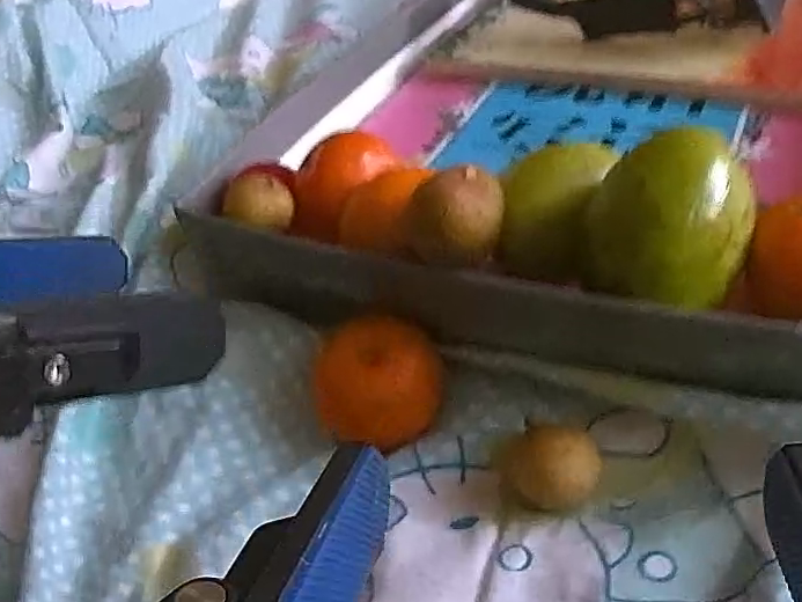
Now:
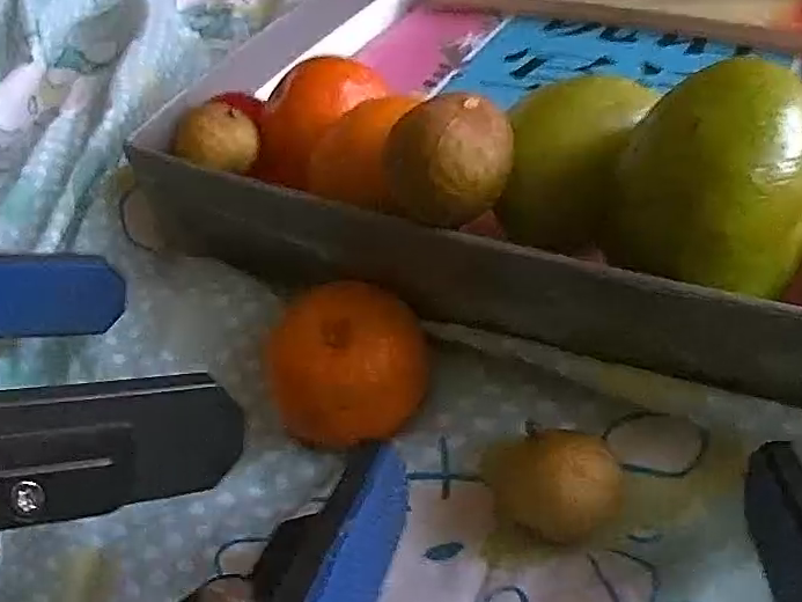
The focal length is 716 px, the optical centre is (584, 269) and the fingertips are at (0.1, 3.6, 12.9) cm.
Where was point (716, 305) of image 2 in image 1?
[669, 320]
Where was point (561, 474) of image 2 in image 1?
[553, 458]
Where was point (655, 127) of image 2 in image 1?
[614, 184]
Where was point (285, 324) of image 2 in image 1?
[325, 353]
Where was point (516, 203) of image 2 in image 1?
[509, 248]
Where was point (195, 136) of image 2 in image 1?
[239, 200]
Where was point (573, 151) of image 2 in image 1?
[551, 205]
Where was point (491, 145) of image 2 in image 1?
[487, 205]
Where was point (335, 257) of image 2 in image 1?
[364, 297]
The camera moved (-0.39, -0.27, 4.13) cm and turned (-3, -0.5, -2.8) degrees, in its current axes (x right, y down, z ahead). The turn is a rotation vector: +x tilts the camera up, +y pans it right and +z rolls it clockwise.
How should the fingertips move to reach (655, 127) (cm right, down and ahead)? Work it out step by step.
In image 1: (614, 184)
Lens distortion: too large to triangulate
Estimated depth: about 13.5 cm
Right of the camera = (x - centre x) * depth / focal length = (655 - 584) * 13.5 / 716 = 1.3 cm
Down from the camera = (y - centre y) * depth / focal length = (127 - 269) * 13.5 / 716 = -2.7 cm
Offset = (right, down, depth) - fingertips = (1.3, -2.7, 13.5) - (0.1, 3.6, 12.9) = (1.2, -6.3, 0.6) cm
Between the fingers? no
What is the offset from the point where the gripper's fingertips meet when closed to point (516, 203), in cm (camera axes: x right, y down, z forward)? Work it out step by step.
In image 1: (509, 248)
Lens distortion: small
Without the rotation = (509, 248) rotated by (3, 0.5, 2.8) degrees = (517, 207)
Parallax in y = 207 - 203 = 4 px, too small to triangulate
Estimated depth: about 14.9 cm
Right of the camera = (x - centre x) * depth / focal length = (516 - 584) * 14.9 / 716 = -1.4 cm
Down from the camera = (y - centre y) * depth / focal length = (203 - 269) * 14.9 / 716 = -1.4 cm
Offset = (right, down, depth) - fingertips = (-1.4, -1.4, 14.9) - (0.1, 3.6, 12.9) = (-1.5, -5.0, 2.0) cm
Between the fingers? no
